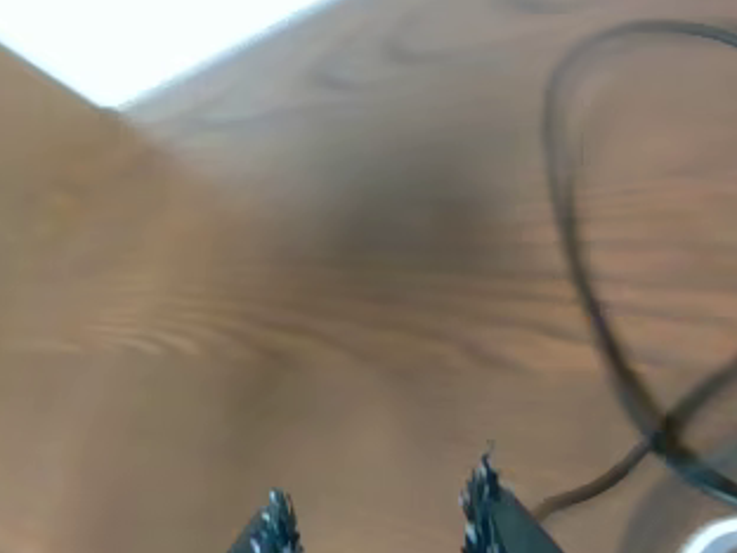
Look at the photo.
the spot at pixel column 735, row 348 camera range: 28 centimetres.
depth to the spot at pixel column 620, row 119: 37 centimetres.
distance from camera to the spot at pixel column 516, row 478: 32 centimetres.
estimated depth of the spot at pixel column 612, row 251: 34 centimetres.
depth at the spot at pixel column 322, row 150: 56 centimetres.
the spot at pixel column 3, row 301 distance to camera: 93 centimetres.
